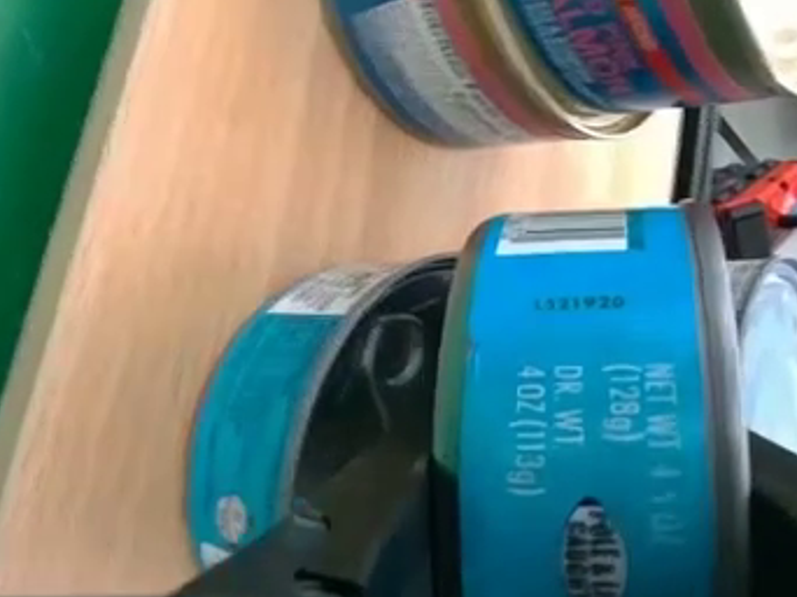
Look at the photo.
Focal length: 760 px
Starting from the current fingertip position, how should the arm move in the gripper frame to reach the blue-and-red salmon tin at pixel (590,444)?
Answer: right by 0.2 centimeters; up by 1.4 centimeters; back by 2.3 centimeters
